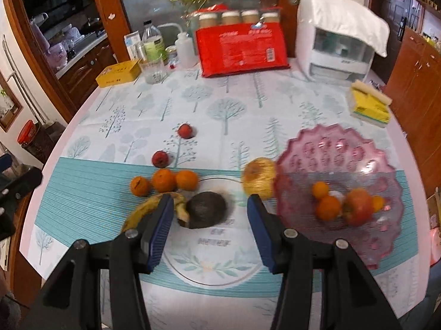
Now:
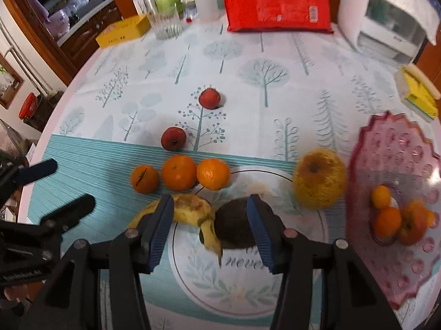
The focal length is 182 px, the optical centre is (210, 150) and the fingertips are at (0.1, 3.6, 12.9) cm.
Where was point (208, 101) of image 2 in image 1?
[184, 133]
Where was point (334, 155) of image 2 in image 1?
[268, 160]
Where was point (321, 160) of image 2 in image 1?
[256, 164]
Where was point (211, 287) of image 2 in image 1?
[188, 261]
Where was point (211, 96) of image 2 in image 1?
[186, 129]
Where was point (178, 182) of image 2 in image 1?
[163, 186]
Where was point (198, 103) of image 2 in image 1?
[177, 135]
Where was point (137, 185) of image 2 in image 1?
[135, 188]
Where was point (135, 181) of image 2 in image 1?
[133, 186]
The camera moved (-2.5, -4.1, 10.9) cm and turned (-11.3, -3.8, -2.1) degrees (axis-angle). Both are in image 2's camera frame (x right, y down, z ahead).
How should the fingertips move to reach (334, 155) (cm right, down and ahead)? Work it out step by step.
Match in image 1: (268, 160)
Lens distortion: too large to triangulate
Estimated depth ≈ 16.6 cm
Right of the camera ≈ 13.6 cm
Down from the camera ≈ 0.5 cm
From the fingertips = (right, down, depth) - fingertips = (13.6, 0.5, 16.6) - (0.1, 3.6, 12.9) = (13.5, -3.1, 3.7) cm
If I closed now, would that point be between the fingertips? no
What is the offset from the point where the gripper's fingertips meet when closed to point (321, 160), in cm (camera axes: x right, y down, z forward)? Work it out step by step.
Match in image 1: (256, 164)
Lens distortion: too large to triangulate
Estimated depth ≈ 16.9 cm
Right of the camera ≈ 11.9 cm
Down from the camera ≈ 1.1 cm
From the fingertips = (right, down, depth) - fingertips = (11.9, 1.1, 16.9) - (0.1, 3.6, 12.9) = (11.8, -2.5, 4.0) cm
If I closed now, would that point be between the fingertips? no
